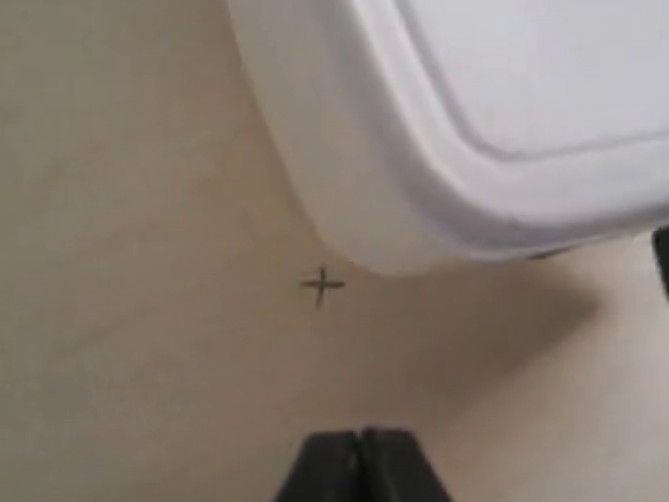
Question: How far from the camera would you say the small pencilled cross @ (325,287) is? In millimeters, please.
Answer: Approx. 219 mm.

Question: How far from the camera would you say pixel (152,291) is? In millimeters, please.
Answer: Approx. 205 mm.

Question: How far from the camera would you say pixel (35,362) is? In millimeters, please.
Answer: Approx. 192 mm.

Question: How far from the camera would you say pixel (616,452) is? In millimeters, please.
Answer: Approx. 236 mm.

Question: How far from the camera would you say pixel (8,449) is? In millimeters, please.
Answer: Approx. 187 mm.

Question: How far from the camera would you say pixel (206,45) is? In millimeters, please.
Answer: Approx. 225 mm.

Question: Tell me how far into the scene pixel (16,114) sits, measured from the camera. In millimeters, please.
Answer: Approx. 204 mm.

